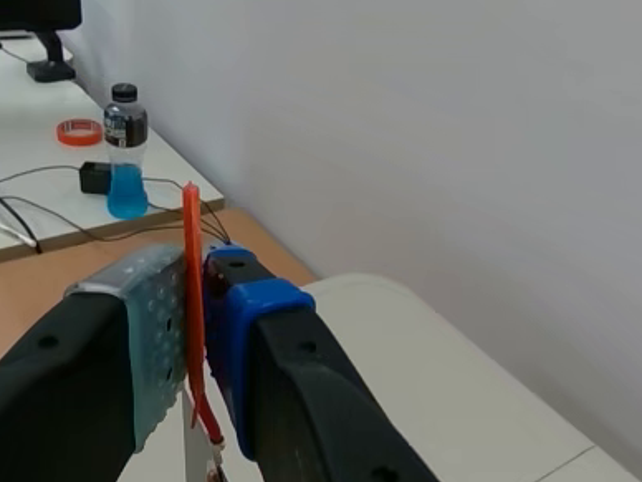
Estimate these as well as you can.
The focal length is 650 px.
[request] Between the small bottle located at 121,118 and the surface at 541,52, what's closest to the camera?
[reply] That's the surface at 541,52.
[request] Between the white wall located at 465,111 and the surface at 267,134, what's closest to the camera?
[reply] That's the white wall located at 465,111.
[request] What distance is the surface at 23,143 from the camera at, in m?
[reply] It's roughly 1.213 m from the lens.
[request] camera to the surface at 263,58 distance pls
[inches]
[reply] About 39.4 in from the camera.
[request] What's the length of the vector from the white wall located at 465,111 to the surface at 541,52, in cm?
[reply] About 10.9 cm apart.
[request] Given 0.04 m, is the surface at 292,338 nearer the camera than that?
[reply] No
